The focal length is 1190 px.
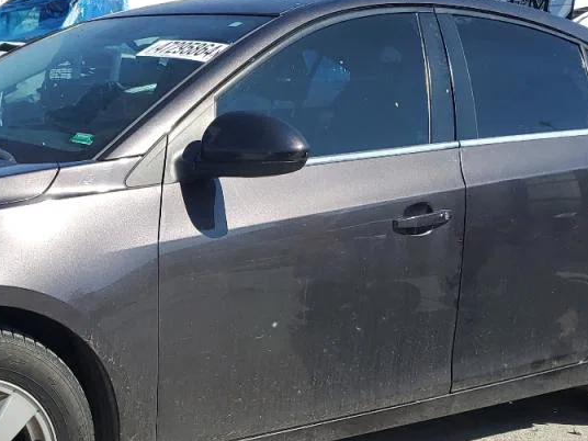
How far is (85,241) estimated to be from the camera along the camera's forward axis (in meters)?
3.27

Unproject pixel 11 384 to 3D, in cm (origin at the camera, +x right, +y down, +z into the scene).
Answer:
(-75, 43, 309)

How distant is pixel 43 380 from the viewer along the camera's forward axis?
314cm

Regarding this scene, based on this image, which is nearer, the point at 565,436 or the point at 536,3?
the point at 565,436

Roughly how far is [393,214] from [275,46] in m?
0.66

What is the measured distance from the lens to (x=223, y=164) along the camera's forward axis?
3.48 m

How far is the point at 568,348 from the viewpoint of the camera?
15.3 feet

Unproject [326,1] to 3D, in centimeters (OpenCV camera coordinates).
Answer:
(10, -74, 417)

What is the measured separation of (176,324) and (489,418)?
2.20 m

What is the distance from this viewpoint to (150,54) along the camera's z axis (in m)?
4.02

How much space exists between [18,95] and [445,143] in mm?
1493

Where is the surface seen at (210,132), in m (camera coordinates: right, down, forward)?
(-0.25, -0.26, 3.50)

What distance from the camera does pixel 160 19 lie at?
437 cm

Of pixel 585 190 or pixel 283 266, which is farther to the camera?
pixel 585 190

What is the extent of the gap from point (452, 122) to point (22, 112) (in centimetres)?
149

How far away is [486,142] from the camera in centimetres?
436

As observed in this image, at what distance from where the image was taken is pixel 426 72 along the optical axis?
14.2 ft

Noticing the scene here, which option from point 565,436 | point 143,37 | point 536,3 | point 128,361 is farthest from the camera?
point 536,3

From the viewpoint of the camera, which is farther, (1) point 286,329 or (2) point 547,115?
(2) point 547,115

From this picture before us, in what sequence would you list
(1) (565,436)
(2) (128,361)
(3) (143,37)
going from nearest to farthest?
(2) (128,361), (3) (143,37), (1) (565,436)

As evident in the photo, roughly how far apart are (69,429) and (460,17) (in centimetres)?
221

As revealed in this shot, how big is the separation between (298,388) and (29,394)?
98 centimetres

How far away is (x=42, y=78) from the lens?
4193 mm
